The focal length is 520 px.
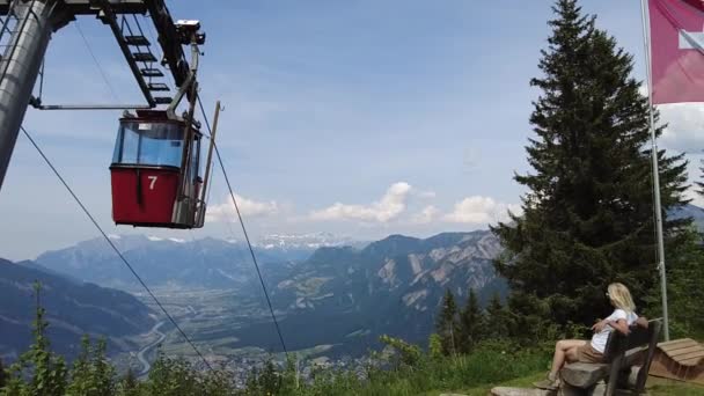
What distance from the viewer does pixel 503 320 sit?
2253 centimetres

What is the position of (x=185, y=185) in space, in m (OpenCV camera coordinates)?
(-3.74, -0.27, 11.73)

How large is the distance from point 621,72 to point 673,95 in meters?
15.3

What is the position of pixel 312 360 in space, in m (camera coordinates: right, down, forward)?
(-0.84, 3.41, 10.91)

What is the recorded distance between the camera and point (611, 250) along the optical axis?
20.9 metres

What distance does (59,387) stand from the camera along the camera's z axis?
7863mm

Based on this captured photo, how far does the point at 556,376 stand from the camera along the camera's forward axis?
7.26 meters

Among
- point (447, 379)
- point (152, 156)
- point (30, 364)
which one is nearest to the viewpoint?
point (30, 364)

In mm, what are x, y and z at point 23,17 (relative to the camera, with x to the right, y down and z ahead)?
(-5791, -3176, 9195)

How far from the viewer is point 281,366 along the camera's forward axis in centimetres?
1048

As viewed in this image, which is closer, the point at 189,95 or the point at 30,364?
the point at 30,364

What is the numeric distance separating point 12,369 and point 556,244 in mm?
19637

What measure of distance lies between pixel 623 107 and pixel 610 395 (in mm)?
19682

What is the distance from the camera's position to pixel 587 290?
802 inches

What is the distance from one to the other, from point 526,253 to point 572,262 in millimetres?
2626

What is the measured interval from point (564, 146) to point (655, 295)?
8.45 m

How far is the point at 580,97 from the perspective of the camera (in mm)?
22641

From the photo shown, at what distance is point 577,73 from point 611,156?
4272 mm

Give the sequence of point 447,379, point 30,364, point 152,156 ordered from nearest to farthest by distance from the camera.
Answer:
point 30,364, point 447,379, point 152,156

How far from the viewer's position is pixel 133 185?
455 inches

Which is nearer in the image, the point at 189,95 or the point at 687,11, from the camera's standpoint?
the point at 687,11

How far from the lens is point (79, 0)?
10.0 meters
